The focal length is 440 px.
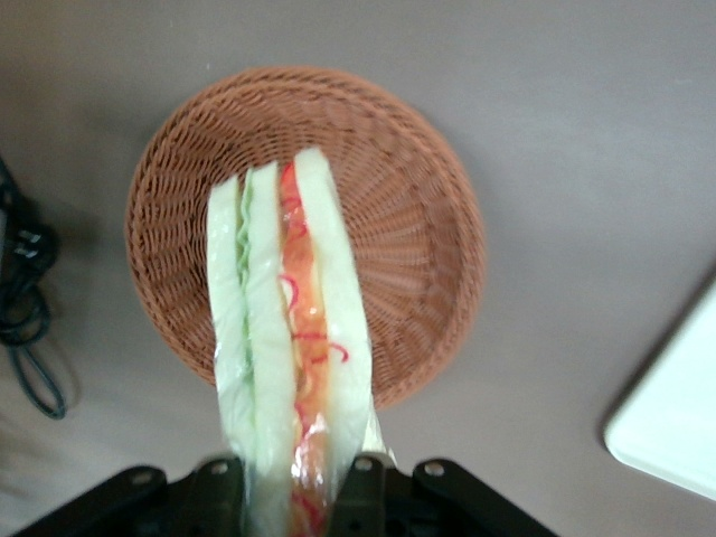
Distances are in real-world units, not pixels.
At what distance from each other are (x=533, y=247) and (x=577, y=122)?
0.105m

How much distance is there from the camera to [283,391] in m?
0.130

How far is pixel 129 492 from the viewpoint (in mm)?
102

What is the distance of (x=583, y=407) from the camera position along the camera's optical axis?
0.418m

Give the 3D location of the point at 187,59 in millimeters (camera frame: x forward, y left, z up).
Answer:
(356, 144, 177)

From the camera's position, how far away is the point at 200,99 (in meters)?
0.310

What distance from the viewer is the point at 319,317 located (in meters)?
0.141

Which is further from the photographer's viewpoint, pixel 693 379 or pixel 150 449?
pixel 150 449

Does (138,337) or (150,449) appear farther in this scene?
(150,449)

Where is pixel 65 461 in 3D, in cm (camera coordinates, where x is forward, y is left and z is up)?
(52.4, 35.9, -22.8)

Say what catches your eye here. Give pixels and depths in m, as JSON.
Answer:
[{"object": "round reddish-brown basket", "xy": [420, 213], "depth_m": 0.362}, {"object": "sandwich", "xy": [294, 336], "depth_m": 0.138}, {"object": "tray", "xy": [671, 420], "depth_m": 0.408}]

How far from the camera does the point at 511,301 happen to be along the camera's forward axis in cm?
39.2

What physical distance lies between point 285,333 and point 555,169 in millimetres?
298

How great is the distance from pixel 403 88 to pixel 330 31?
0.071 metres

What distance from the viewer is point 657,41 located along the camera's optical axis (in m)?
0.314

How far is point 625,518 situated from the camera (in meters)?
0.454

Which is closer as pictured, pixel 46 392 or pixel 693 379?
pixel 693 379

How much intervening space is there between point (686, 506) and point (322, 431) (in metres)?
0.501
